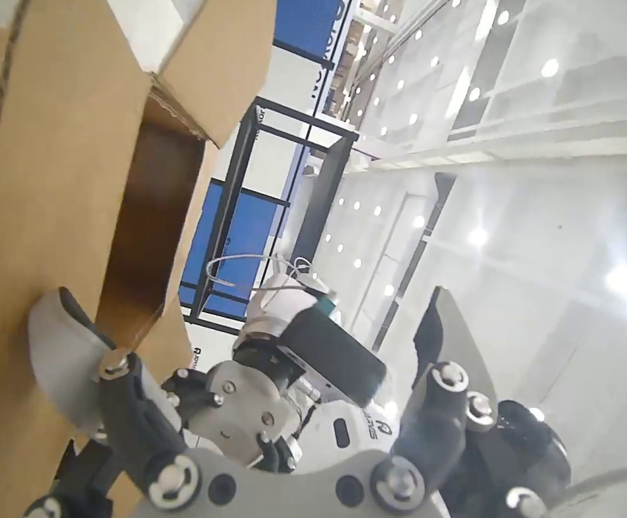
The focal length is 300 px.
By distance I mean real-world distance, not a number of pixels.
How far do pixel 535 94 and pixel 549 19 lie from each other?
1000 mm

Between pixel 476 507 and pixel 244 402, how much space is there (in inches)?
7.24

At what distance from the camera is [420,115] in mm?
6284

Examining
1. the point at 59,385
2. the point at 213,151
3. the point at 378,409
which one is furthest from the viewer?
the point at 378,409

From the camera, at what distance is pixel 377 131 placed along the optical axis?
6.957 metres

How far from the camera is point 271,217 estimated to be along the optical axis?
3206mm

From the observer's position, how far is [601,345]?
3.709 m

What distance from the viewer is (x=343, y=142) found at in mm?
1021

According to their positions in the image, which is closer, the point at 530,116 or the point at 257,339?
the point at 257,339

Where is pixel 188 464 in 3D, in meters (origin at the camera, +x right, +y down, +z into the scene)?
(-0.025, 0.042, 0.056)

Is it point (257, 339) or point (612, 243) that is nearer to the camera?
point (257, 339)

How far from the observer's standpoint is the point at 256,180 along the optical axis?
3092mm

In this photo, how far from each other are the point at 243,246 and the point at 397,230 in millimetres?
4201

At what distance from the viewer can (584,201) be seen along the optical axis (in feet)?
13.827

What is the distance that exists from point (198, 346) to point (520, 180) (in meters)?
5.414

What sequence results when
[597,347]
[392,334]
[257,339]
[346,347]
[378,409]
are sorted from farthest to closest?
[392,334] → [597,347] → [378,409] → [257,339] → [346,347]

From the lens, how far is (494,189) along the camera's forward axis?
5274 millimetres

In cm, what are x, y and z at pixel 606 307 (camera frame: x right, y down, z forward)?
(367.1, 60.1, 376.6)

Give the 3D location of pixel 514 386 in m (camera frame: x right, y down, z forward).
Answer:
(2.932, 1.847, 4.367)

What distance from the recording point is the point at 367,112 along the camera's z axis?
6884 mm

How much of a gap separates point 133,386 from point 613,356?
17.130 ft

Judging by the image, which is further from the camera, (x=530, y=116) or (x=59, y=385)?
(x=530, y=116)

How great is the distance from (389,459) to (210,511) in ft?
0.120
